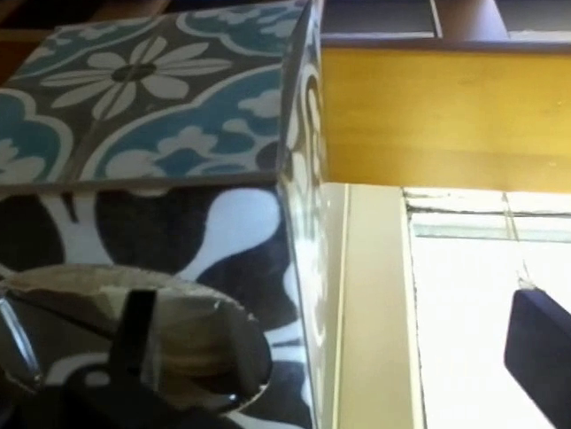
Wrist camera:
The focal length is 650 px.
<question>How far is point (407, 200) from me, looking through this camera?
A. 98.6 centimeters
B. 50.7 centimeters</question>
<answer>B</answer>
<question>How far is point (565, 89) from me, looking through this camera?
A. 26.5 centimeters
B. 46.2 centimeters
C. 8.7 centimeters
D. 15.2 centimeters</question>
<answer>A</answer>
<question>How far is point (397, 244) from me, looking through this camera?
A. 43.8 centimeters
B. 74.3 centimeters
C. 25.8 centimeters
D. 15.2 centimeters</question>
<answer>A</answer>
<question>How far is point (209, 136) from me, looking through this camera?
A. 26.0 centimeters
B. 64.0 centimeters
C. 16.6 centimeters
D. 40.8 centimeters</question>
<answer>C</answer>
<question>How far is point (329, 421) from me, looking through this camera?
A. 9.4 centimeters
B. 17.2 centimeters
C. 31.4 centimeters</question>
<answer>C</answer>
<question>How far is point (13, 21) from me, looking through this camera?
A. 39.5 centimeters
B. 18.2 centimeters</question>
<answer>A</answer>
